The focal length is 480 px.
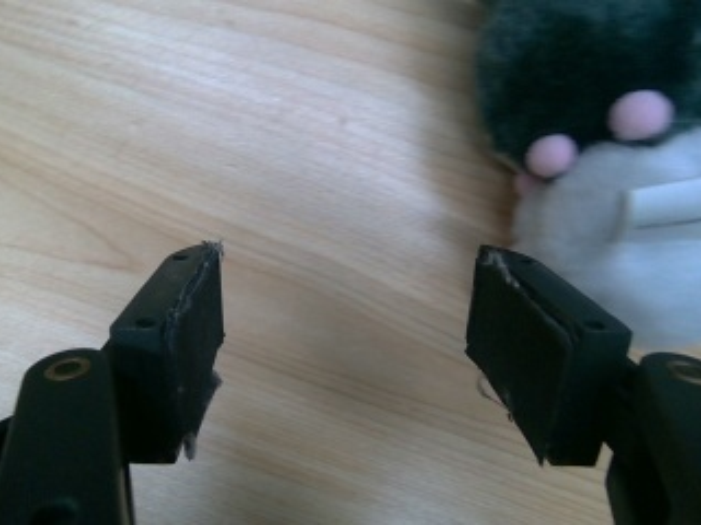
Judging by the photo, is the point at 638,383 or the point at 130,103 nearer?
the point at 638,383

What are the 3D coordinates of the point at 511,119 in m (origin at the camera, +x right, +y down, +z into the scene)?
(0.040, -0.036, 0.123)

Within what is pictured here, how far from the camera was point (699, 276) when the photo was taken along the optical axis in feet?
0.327

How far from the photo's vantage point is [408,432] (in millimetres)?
138

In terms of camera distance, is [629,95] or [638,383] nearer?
[638,383]

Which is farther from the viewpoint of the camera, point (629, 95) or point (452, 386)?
point (452, 386)

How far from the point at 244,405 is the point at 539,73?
11.4 cm

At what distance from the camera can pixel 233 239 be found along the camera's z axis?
0.448ft

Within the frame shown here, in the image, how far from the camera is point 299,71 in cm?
14.5

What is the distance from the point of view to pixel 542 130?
0.118m

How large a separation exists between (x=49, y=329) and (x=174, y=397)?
81 millimetres

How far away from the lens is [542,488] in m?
0.143

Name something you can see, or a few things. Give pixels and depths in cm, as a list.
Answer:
- plush toy [651, 165]: 10.5 cm

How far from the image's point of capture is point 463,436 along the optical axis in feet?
0.462

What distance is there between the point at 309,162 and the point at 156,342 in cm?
8.8

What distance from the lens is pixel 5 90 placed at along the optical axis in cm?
13.0

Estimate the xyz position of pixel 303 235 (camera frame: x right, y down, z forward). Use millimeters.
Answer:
(-14, -8, 140)

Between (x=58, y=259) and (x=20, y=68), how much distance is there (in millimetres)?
58
